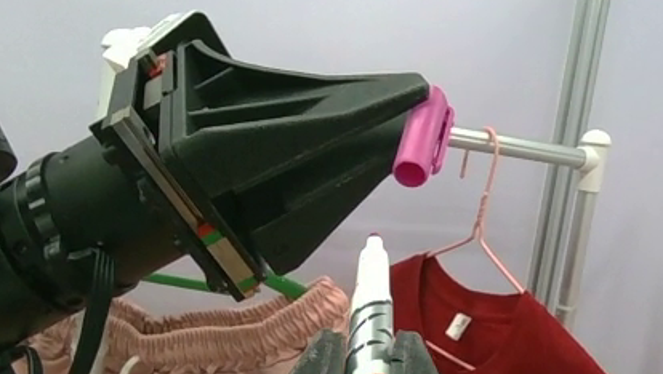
- Could you estimate how far the point at [44, 198] is from the camera?
- I'd say 253 mm.
- Which one is more in the foreground, the point at [423, 37] or the point at [289, 152]?
- It looks like the point at [289, 152] is nearer.
- Not the pixel distance, the real one: how far is the point at [44, 198] from the point at [207, 192]?
- Roughly 68 mm in a straight line.
- Does the camera see the point at [625, 350] at a greater distance than the point at [207, 192]?
- yep
- Tell me the distance from the viewpoint to the point at [578, 267].
- The point at [578, 267] sits about 708 mm away.
- Camera distance of the point at [218, 173]?
- Depth: 222 mm.
